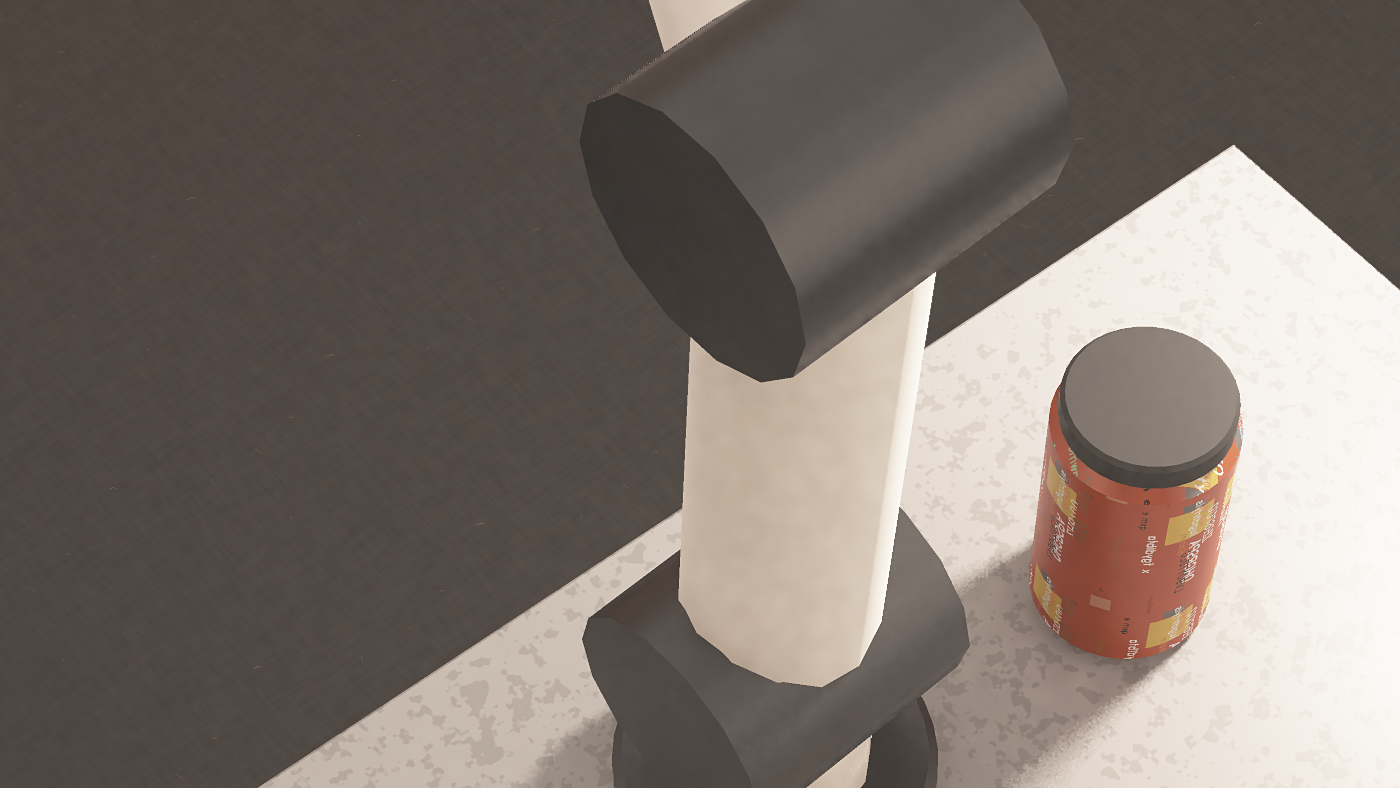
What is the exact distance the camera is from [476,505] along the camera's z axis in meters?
2.501

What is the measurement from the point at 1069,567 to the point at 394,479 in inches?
46.77

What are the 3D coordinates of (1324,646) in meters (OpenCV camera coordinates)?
(0.274, 0.111, 1.442)

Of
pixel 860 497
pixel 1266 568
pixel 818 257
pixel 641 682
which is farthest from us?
pixel 1266 568

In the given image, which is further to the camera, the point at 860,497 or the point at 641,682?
the point at 641,682

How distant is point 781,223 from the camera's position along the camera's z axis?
3.155 feet

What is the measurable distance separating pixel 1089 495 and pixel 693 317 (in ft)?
1.156

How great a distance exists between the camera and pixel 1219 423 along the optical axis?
4.370 feet

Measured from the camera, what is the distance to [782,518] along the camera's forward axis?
3.756 ft

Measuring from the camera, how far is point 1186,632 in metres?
1.435

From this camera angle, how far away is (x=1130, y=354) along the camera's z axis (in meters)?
1.352

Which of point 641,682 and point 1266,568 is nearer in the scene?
point 641,682

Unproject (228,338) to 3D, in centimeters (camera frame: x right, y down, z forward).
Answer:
(-37.3, -4.4, 259.6)

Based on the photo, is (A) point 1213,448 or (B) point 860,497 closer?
(B) point 860,497

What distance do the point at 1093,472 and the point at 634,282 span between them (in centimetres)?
130.7

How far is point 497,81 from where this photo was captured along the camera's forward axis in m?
2.746

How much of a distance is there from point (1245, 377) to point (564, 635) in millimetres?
342

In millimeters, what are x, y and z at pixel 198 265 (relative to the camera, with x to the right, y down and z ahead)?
(-403, -103, 2638)

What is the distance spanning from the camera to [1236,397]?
4.394ft

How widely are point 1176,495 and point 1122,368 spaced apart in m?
0.057

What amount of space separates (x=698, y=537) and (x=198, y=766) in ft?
4.115

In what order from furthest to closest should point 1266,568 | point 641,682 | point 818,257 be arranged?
1. point 1266,568
2. point 641,682
3. point 818,257

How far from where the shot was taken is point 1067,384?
1344 millimetres
